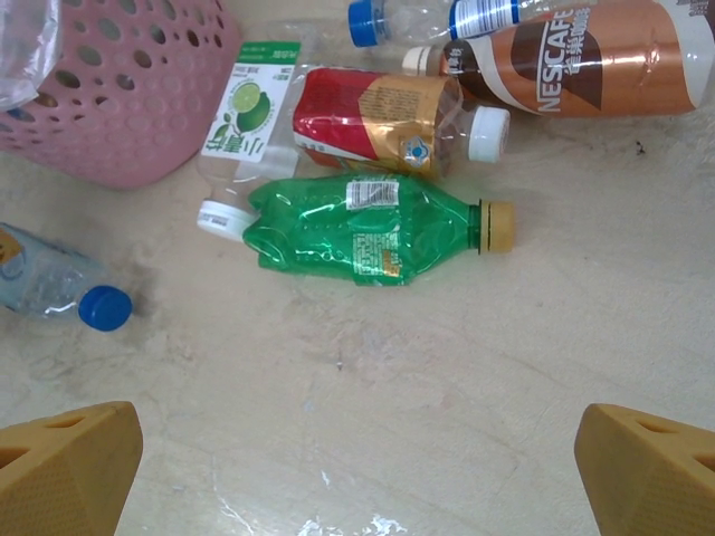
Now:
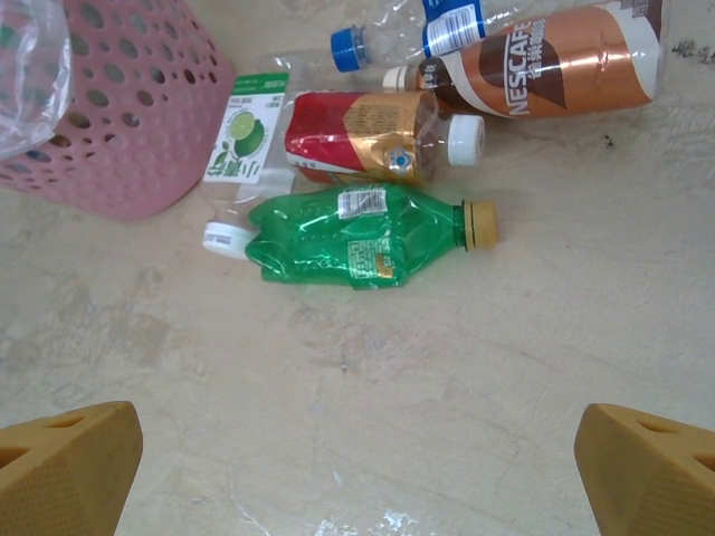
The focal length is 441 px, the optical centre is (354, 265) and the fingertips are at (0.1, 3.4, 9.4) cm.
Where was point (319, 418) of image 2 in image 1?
[310, 415]
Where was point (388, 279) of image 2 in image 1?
[394, 278]
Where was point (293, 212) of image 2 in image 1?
[297, 198]
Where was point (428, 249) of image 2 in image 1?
[439, 249]
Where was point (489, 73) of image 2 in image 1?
[521, 63]
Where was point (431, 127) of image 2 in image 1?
[454, 118]
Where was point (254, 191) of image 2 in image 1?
[255, 170]
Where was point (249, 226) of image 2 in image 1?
[249, 208]
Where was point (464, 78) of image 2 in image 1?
[492, 66]
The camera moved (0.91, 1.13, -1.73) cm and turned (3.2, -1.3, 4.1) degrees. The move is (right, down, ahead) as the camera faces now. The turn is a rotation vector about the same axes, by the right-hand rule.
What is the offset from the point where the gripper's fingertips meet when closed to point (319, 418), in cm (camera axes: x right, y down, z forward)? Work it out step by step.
Same point in image 1: (310, 415)
Lens distortion: small
With the camera's turn undone = (310, 415) rotated by (-3.2, 1.3, -4.1) degrees = (331, 445)
Shift in y = 445 − 418 = 27 px
Pixels from centre = 445 − 265 = 180 px
Depth = (focal length × move down − pixels from centre × move ahead) / shift = (441 × 1.13 − 180 × (-1.73)) / 27 = (498.33 − (-311.4)) / 27 = 809.73 / 27 = 30.0 cm
Right of the camera = (x − centre x) × depth / focal length = (319 − 354) × 30.0 / 441 = -2.4 cm
Down from the camera = (y − centre y) × depth / focal length = (418 − 265) × 30.0 / 441 = 10.4 cm
From the fingertips = (right, down, depth) − fingertips = (-2.4, 10.4, 30.0) − (0.1, 3.4, 9.4) = (-2.5, 7.0, 20.6) cm
If I closed now, would that point be between the fingertips? no
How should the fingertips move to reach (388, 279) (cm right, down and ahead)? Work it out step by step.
Same point in image 1: (394, 278)
Lens distortion: small
With the camera's turn undone = (394, 278) rotated by (-3.2, 1.3, -4.1) degrees = (406, 299)
Shift in y = 299 − 279 = 20 px
Pixels from centre = 299 − 265 = 34 px
Depth = (focal length × move down − pixels from centre × move ahead) / shift = (441 × 1.13 − 34 × (-1.73)) / 20 = (498.33 − (-58.82)) / 20 = 557.15 / 20 = 27.9 cm
Right of the camera = (x − centre x) × depth / focal length = (388 − 354) × 27.9 / 441 = 2.2 cm
Down from the camera = (y − centre y) × depth / focal length = (279 − 265) × 27.9 / 441 = 0.9 cm
From the fingertips = (right, down, depth) − fingertips = (2.2, 0.9, 27.9) − (0.1, 3.4, 9.4) = (2.1, -2.5, 18.5) cm
If I closed now, would that point be between the fingertips? no
